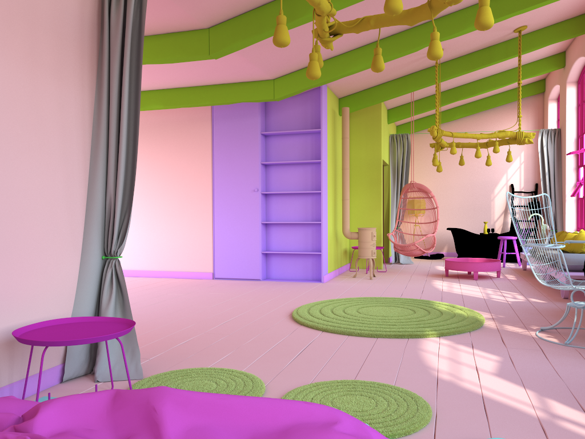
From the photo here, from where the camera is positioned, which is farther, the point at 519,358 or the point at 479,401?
the point at 519,358

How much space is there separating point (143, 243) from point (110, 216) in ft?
17.4

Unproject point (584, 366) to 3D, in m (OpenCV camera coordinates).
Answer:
(1.98, 0.96, 3.44)

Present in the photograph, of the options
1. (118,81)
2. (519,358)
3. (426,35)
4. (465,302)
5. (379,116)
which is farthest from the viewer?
(379,116)

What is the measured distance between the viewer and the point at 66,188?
127 inches

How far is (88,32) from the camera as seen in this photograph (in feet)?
11.2

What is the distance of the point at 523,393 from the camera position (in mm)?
2927

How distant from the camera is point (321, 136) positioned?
7.70 metres

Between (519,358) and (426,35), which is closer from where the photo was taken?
(519,358)

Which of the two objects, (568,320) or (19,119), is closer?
(19,119)

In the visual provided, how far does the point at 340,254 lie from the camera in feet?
29.4

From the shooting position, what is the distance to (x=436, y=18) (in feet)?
21.0

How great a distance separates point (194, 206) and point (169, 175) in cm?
70

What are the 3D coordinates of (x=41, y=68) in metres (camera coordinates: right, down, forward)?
(-1.50, -0.94, 3.03)

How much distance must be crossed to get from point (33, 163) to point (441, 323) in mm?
3506

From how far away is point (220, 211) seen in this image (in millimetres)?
8180

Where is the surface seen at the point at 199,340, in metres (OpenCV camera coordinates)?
(-0.78, 0.96, 4.23)

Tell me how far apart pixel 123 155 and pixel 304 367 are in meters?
1.88

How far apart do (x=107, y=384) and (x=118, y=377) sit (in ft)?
0.32

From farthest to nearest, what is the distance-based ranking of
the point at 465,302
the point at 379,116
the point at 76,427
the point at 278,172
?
the point at 379,116 → the point at 278,172 → the point at 465,302 → the point at 76,427

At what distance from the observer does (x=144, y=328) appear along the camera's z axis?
4.66 meters

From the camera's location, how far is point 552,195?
392 inches

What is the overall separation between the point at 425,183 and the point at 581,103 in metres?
3.99
